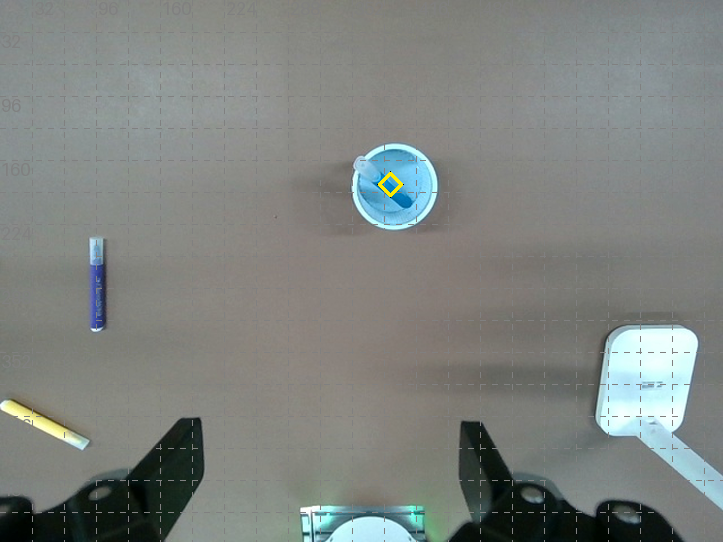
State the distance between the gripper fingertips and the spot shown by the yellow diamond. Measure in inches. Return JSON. {"result_in": 15.2}
